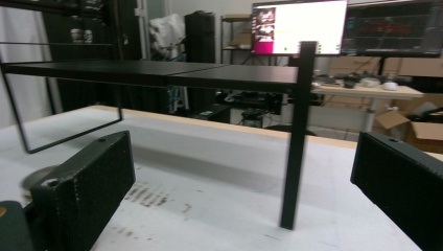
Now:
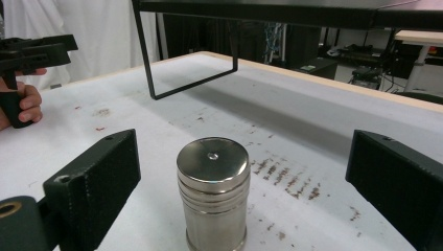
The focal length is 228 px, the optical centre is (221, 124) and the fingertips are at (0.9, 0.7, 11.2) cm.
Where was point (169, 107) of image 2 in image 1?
[44, 158]
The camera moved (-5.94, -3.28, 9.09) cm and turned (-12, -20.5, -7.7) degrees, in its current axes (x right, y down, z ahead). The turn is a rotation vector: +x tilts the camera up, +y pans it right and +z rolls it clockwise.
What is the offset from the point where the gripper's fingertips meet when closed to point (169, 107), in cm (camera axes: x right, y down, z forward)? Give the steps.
Same point in image 1: (44, 158)
Lens distortion: small, but the parallax is too slight for a reliable depth
Depth by eye ≈ 36.1 cm
Right of the camera = (x − centre x) × depth ÷ focal length = (169 − 221) × 36.1 ÷ 228 = -8.2 cm
Down from the camera = (y − centre y) × depth ÷ focal length = (107 − 124) × 36.1 ÷ 228 = -2.7 cm
Offset = (right, down, depth) − fingertips = (-8.2, -2.7, 36.1) − (0.9, 0.7, 11.2) = (-9.1, -3.4, 24.9) cm
Between the fingers? no
